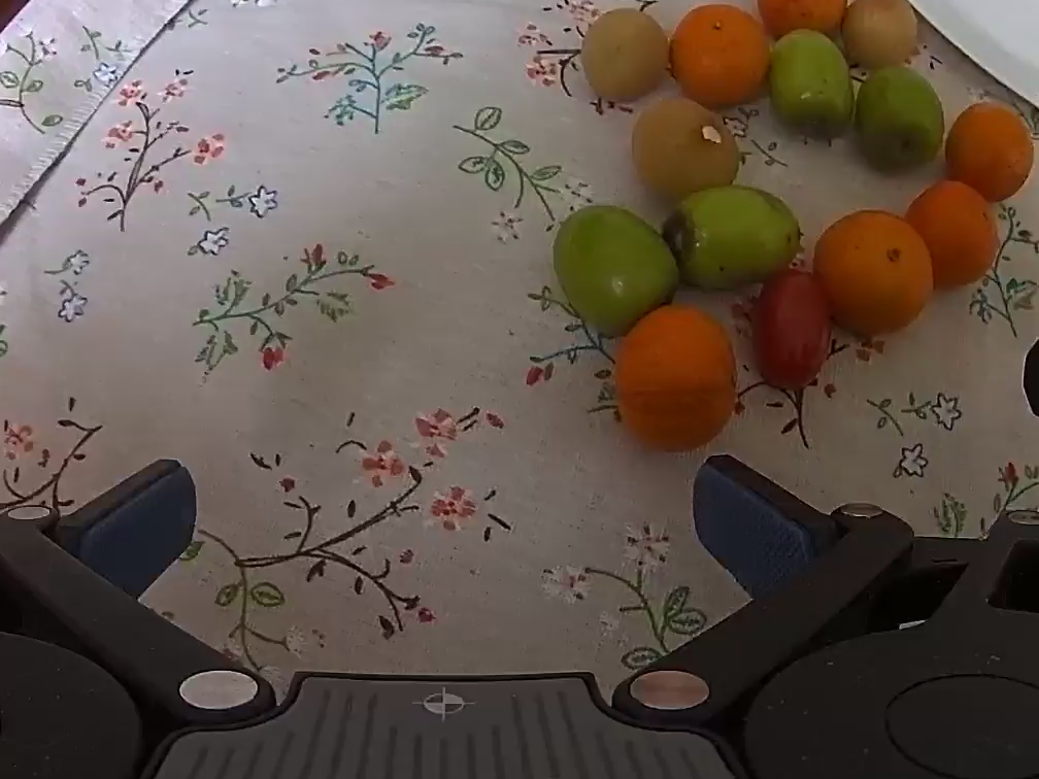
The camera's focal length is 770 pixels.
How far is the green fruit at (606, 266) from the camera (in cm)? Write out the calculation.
Real size ≈ 2.7 cm
Opposite edges: (565, 296), (656, 231)
Apparent size = √((656 − 565)² + (296 − 231)²) = 112 px
Distance = focal length × real size / apparent size = 770 × 2.7 / 112 = 18.6 cm
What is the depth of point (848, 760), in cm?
4.6
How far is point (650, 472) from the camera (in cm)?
17.9
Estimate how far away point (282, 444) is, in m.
0.19
